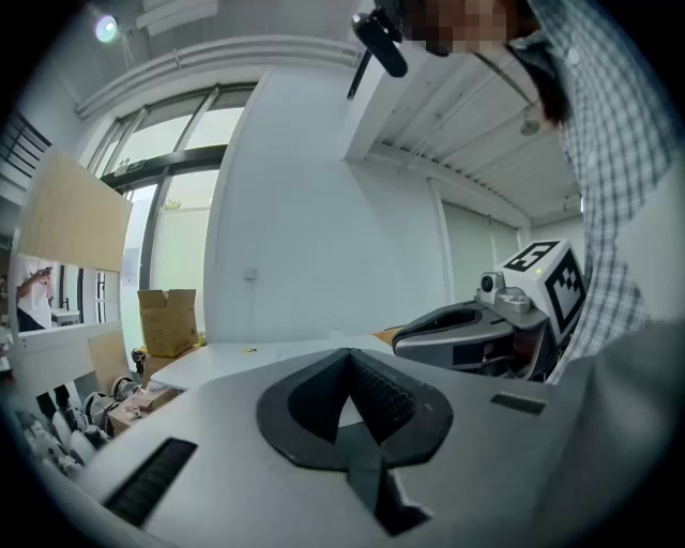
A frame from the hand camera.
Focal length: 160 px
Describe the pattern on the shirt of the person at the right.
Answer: The shirt has a checked pattern of light and dark lines.
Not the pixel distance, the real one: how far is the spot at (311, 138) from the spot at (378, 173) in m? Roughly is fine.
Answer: 0.7 meters
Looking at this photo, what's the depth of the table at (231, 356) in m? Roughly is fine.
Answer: 0.7 meters
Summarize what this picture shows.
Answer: A fisheye view over a grey gripper shows a bright white room with tall windows, a pale tabletop, a cardboard box, a person close by on the right, and another gripper-like device with a marker cube.
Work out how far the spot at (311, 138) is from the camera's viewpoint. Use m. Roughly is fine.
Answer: 1.3 meters
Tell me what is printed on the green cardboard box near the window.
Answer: The cardboard box near the window is brown, not green, and no print on it can be clearly read.
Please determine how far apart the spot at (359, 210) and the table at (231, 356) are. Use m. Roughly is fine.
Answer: 1.4 meters
